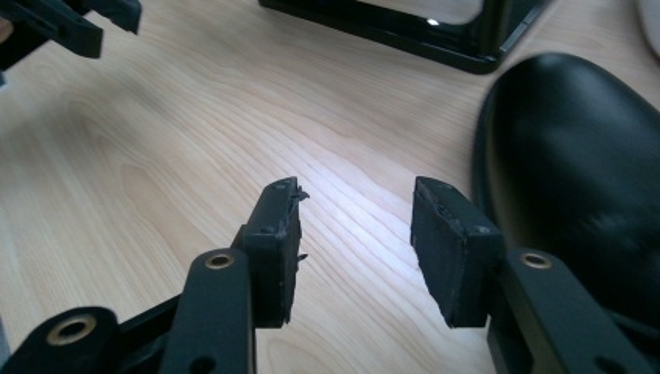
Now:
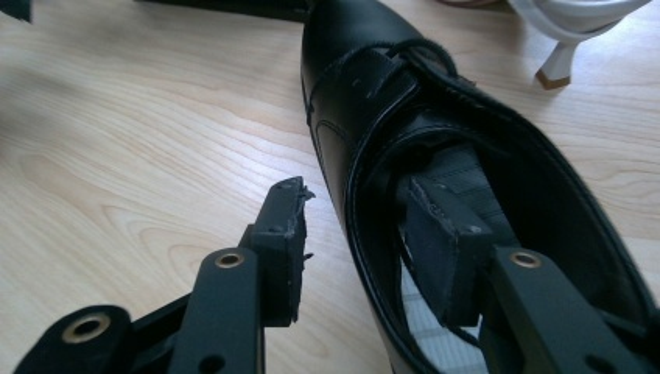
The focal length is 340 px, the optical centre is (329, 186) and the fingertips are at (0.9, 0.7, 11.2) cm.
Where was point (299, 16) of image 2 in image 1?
[461, 62]
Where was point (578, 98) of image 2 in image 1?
out of view
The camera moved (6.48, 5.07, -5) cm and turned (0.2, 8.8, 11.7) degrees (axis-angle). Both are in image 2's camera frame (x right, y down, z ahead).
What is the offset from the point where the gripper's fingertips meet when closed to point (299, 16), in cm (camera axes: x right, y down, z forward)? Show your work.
In image 1: (461, 62)
Lens distortion: small
Without the rotation = (461, 62) rotated by (-0.2, -8.8, -11.7) degrees = (378, 50)
Parallax in x = 378 − 299 = 79 px
Pixels from centre = 378 − 329 = 49 px
Depth = (focal length × move right − pixels from centre × move ahead) ÷ parallax = (340 × 6.48 − 49 × (-5)) ÷ 79 = (2203.2 − (-245)) ÷ 79 = 2448.2 ÷ 79 = 31.0 cm
Right of the camera ≈ -2.7 cm
Down from the camera ≈ -15.7 cm
Offset = (right, down, depth) − fingertips = (-2.7, -15.7, 31.0) − (0.9, 0.7, 11.2) = (-3.6, -16.4, 19.8) cm
Would the fingertips close on that exact spot? no
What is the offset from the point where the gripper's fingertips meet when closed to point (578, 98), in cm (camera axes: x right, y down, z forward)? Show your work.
In image 1: out of view, so can't triangulate
Depth by eye ≈ 21.2 cm
Right of the camera ≈ 15.7 cm
Down from the camera ≈ -5.5 cm
Offset = (right, down, depth) − fingertips = (15.7, -5.5, 21.2) − (0.9, 0.7, 11.2) = (14.8, -6.2, 10.0) cm
Would the fingertips close on that exact spot? no
